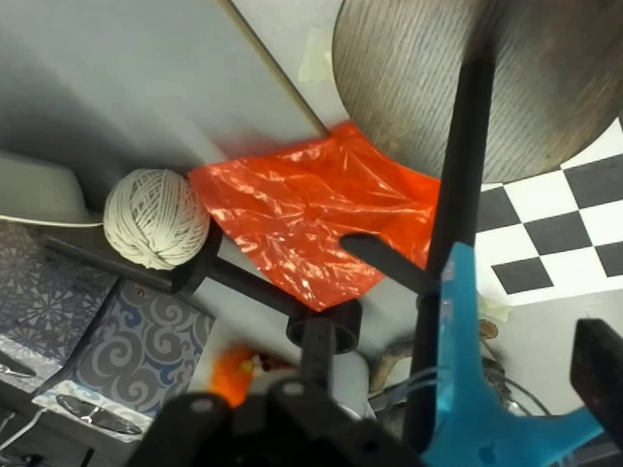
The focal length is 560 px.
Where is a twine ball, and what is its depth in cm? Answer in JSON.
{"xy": [156, 217], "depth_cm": 41.6}
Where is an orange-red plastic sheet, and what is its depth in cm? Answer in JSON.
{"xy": [320, 191], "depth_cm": 39.8}
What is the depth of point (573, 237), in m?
0.41
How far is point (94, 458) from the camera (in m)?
4.34
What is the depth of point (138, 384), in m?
0.55
